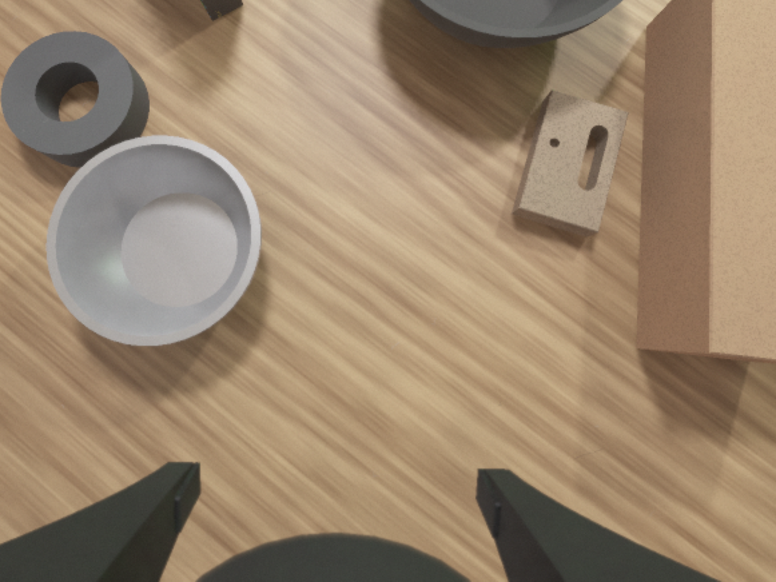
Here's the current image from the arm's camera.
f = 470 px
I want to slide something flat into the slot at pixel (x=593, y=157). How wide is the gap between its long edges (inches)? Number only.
0.4
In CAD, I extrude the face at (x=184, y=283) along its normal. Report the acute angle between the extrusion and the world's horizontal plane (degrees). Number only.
90
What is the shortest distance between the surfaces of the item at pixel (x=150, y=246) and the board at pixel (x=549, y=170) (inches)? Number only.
5.0
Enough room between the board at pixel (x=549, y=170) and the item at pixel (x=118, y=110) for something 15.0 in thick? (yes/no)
no
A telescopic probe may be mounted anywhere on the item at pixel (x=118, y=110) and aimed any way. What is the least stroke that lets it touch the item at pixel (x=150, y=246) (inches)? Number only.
0.6
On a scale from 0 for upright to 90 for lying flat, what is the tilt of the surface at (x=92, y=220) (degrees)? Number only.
27
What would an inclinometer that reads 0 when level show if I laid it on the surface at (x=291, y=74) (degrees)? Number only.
0
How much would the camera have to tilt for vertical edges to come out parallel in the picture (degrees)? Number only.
84
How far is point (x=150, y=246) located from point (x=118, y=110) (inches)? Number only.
2.7
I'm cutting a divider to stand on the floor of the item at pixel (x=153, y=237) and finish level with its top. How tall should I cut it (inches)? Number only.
1.2
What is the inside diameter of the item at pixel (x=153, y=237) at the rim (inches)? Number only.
3.5
